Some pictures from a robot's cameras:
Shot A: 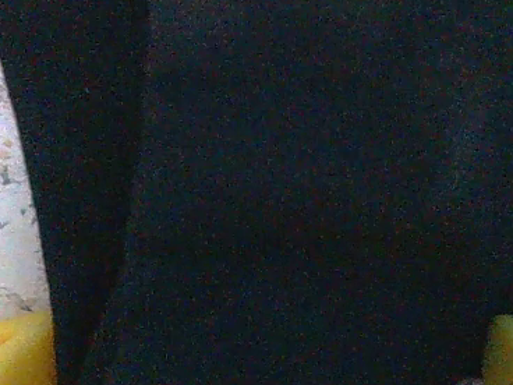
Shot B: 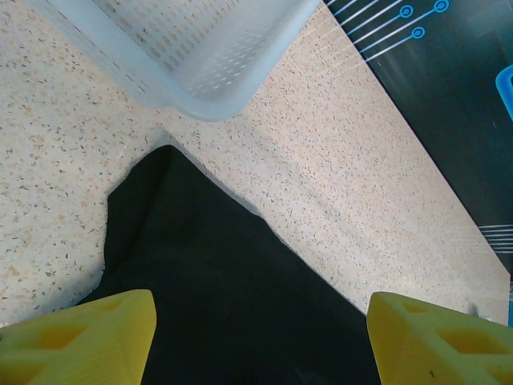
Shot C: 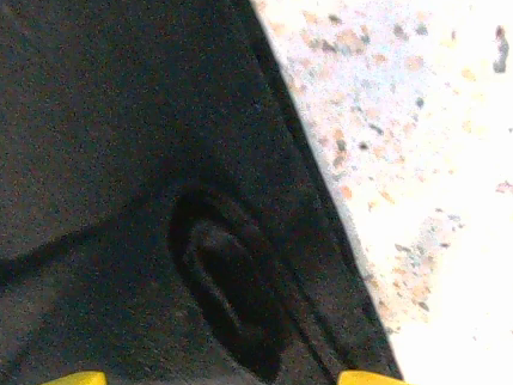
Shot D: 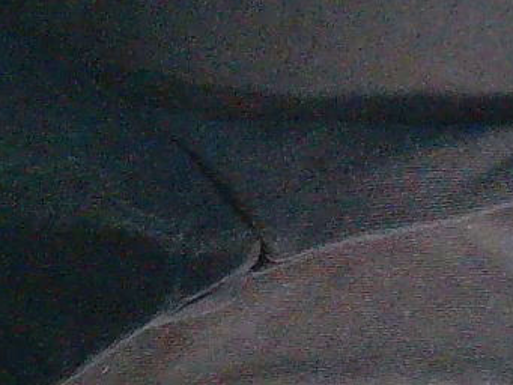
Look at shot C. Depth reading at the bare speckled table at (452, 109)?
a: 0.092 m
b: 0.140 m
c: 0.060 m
a
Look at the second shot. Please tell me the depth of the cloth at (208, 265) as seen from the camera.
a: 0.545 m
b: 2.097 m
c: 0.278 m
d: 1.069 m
c
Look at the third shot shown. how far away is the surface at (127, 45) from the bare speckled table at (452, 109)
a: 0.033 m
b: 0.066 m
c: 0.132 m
b
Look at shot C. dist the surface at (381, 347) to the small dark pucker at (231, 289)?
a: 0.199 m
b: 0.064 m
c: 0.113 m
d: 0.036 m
d
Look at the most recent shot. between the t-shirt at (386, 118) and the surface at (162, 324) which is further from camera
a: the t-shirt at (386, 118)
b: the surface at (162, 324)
a
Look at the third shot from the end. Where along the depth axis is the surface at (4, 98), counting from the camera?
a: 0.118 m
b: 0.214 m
b
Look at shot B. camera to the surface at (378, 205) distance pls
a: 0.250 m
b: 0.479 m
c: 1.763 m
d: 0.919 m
b
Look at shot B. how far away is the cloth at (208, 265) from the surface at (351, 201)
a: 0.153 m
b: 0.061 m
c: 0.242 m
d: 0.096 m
c
